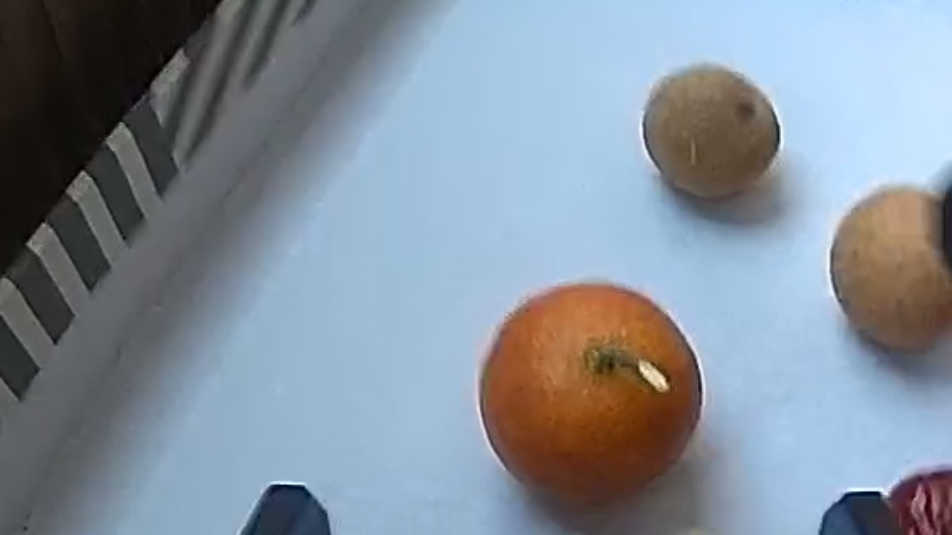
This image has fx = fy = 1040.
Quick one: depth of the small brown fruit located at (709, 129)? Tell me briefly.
Maybe 183 millimetres.
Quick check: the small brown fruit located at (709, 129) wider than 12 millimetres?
Yes.
